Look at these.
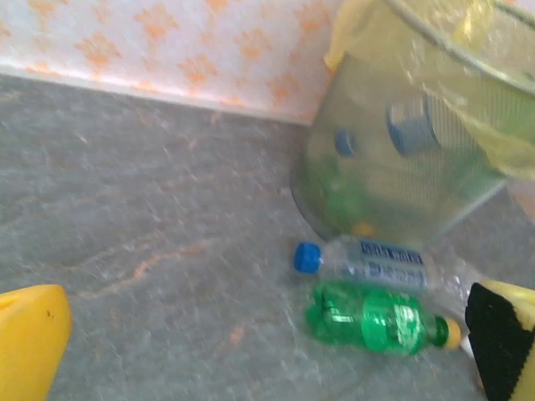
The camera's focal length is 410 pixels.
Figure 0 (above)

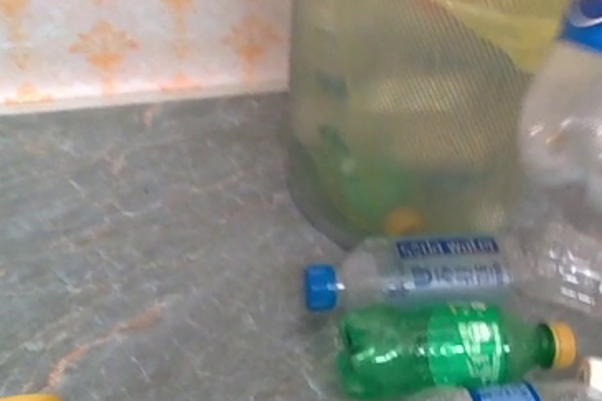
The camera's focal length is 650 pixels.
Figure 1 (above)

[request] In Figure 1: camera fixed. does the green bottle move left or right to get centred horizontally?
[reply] left
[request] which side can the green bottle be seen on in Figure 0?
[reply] right
